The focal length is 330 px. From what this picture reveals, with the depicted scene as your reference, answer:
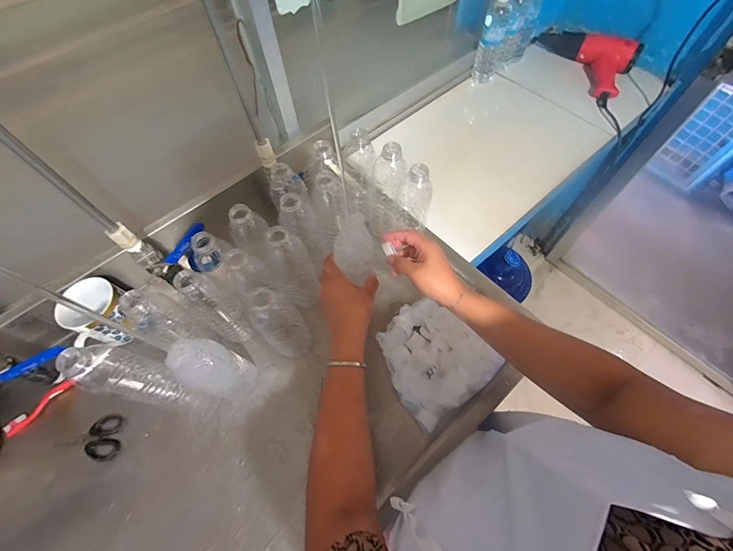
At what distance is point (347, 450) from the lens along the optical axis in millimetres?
368

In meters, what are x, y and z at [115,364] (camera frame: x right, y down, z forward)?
(-0.364, 0.129, 0.476)

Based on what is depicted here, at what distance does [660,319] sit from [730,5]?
1343 millimetres

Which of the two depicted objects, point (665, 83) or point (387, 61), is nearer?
point (387, 61)

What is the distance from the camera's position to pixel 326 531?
1.053 ft

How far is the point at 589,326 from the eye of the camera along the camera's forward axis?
155.1 cm

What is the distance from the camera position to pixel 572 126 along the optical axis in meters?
0.91

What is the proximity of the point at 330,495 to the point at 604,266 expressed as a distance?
1.78m

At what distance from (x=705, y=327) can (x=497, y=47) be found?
1648 millimetres

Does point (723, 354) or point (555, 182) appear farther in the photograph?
point (723, 354)

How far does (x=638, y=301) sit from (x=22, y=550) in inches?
85.42

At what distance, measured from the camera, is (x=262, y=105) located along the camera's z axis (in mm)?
669

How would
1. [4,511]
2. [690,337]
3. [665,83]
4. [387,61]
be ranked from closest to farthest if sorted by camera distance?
[4,511], [387,61], [665,83], [690,337]

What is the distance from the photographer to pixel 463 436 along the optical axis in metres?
0.51

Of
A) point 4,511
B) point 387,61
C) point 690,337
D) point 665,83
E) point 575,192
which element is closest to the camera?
point 4,511

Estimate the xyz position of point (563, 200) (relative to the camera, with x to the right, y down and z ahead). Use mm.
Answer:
(896, -340, 1491)

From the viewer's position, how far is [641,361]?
1483mm

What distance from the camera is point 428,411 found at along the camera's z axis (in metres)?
0.51

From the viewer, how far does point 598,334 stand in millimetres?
1537

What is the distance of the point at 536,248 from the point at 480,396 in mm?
1388

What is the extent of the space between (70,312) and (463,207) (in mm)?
1151

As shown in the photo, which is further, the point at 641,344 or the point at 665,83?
the point at 641,344

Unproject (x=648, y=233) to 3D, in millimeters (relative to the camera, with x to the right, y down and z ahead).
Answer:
(1396, -206, 1625)
